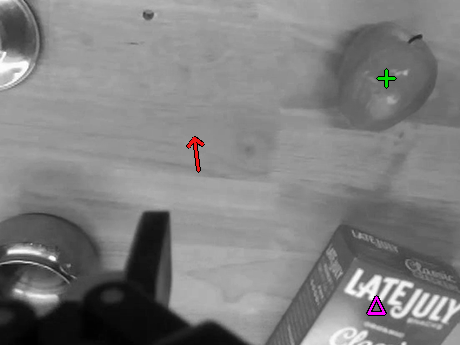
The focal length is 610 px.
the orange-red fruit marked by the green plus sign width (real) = 3.0 inches
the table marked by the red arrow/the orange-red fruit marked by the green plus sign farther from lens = the table
